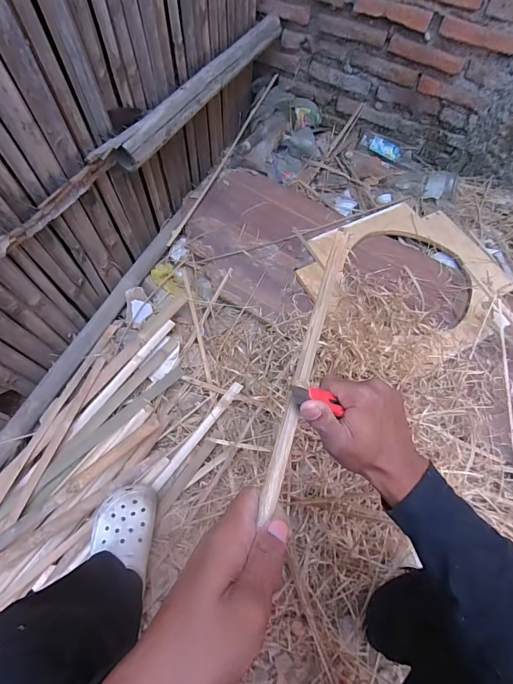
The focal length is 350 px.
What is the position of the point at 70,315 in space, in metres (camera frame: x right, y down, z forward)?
(-0.411, -0.059, 0.780)

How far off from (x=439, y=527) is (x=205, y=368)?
0.602m

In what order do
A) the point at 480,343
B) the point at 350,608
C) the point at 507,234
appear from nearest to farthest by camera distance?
the point at 350,608, the point at 480,343, the point at 507,234

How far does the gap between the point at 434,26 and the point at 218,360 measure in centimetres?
103.1

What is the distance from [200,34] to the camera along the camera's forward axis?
0.826 meters

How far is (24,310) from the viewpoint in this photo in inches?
27.03

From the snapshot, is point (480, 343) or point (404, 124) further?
point (404, 124)

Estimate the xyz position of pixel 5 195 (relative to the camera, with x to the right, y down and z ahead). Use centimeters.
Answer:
(-40.2, -23.4, 56.5)

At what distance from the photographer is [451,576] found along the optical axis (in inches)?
11.20

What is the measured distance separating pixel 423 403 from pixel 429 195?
74.6 centimetres

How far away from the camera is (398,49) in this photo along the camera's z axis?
99.0cm

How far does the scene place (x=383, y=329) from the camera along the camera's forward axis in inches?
30.48

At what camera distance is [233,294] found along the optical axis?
0.902 metres

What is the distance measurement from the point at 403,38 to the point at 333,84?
228 millimetres

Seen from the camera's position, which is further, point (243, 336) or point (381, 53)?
point (381, 53)

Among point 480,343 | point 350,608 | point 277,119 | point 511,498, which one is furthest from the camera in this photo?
point 277,119

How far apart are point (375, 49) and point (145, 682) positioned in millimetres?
1378

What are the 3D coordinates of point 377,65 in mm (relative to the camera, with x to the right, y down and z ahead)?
(358, -817, 1044)

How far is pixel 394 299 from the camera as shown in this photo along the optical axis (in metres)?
0.786

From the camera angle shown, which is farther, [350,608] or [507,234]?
[507,234]

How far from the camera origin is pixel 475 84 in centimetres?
96.5

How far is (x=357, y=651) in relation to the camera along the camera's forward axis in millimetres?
640

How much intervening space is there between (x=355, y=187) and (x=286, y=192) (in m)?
0.237
